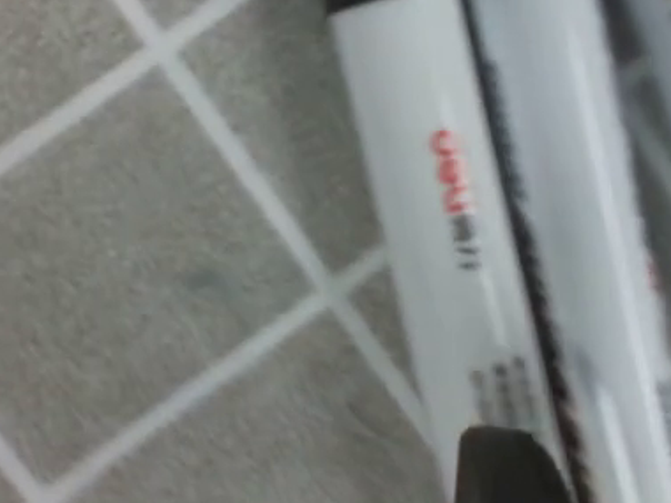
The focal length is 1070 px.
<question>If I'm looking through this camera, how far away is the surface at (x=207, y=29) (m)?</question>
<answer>Around 0.139 meters.</answer>
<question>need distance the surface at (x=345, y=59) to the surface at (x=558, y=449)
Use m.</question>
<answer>Around 0.058 meters.</answer>
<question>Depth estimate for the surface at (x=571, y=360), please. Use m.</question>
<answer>Around 0.142 meters.</answer>
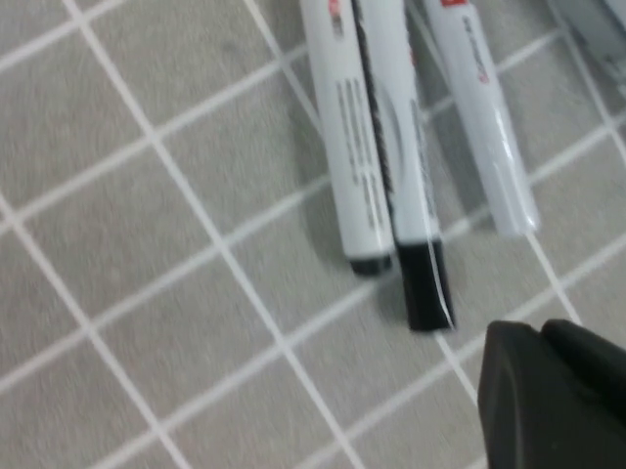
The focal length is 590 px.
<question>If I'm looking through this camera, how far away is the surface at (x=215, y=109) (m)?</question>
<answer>Around 0.192 meters.</answer>
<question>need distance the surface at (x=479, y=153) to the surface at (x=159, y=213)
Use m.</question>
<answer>Around 0.108 meters.</answer>
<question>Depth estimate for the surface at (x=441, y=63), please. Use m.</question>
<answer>Around 0.203 meters.</answer>
